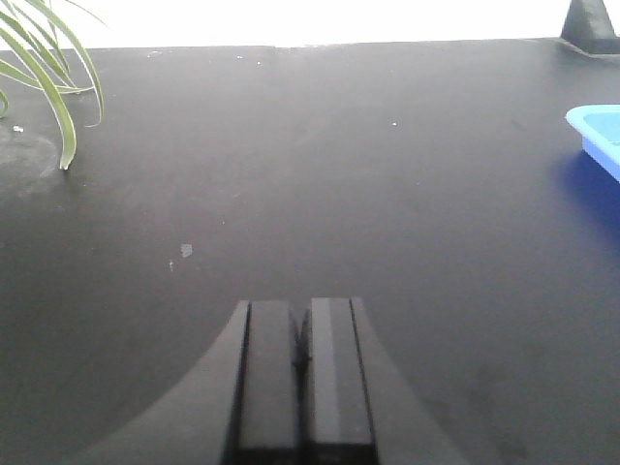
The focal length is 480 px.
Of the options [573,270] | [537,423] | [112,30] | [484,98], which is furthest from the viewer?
[112,30]

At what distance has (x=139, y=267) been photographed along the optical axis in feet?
1.090

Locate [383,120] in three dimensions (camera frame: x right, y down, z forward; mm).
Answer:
(92, -100, 528)

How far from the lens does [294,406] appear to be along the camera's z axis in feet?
0.268

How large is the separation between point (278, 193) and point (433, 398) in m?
0.216

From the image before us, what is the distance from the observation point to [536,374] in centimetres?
25.7

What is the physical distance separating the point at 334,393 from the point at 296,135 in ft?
1.419

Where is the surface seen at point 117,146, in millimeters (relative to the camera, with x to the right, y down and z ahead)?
(-182, -65, 482)

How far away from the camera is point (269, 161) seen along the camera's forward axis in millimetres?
456

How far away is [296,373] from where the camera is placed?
0.091 metres

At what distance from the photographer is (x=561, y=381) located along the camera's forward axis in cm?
25.3

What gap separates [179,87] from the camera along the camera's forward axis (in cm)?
61.4

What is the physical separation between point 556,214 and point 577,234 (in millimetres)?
26

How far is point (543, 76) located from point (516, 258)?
0.398 m

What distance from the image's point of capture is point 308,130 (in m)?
0.510

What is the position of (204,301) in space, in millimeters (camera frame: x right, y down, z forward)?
(-60, 58, 305)

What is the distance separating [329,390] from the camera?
8.4cm

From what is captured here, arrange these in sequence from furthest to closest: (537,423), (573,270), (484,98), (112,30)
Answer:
1. (112,30)
2. (484,98)
3. (573,270)
4. (537,423)

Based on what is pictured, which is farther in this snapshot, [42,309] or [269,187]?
[269,187]

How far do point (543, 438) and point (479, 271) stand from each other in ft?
0.389

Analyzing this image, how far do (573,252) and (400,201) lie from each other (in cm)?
12.9

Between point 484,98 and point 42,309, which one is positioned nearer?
point 42,309
